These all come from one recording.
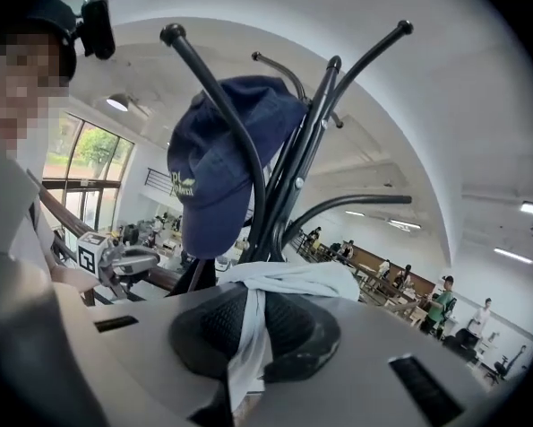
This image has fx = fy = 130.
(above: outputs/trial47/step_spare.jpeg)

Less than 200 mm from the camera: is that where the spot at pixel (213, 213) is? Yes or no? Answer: yes
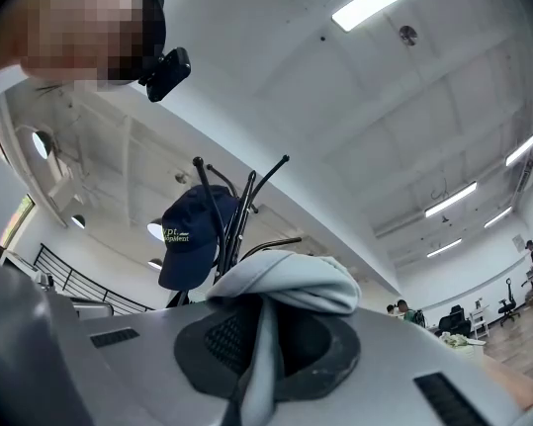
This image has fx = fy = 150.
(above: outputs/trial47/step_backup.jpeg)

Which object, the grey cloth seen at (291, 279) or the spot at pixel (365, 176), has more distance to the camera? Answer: Farther: the spot at pixel (365, 176)
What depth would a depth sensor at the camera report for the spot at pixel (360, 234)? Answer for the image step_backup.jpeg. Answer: The depth is 2240 mm.
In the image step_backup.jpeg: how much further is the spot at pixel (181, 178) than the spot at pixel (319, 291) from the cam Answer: Looks like 1991 mm.
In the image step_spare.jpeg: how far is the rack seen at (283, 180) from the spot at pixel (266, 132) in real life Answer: It's about 63 mm.
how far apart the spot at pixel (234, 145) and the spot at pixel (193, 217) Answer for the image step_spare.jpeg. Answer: It comes to 101 mm.
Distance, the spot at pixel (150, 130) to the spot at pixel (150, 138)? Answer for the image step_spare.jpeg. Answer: Approximately 228 mm.
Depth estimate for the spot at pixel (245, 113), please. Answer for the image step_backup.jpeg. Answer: Its depth is about 1444 mm.
